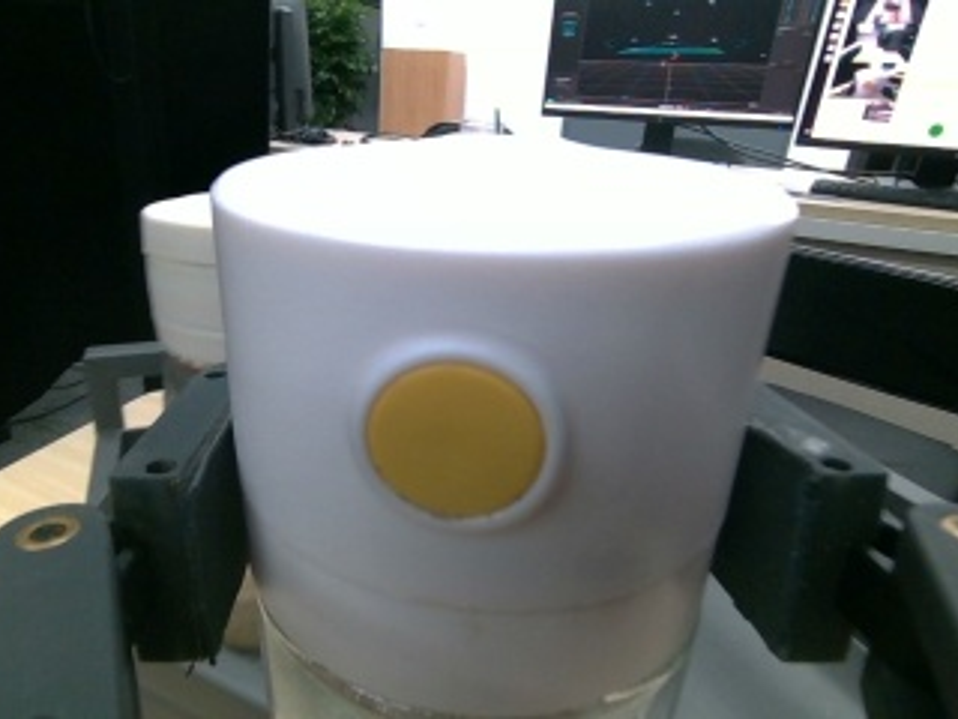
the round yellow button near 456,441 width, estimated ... 1.6 centimetres.
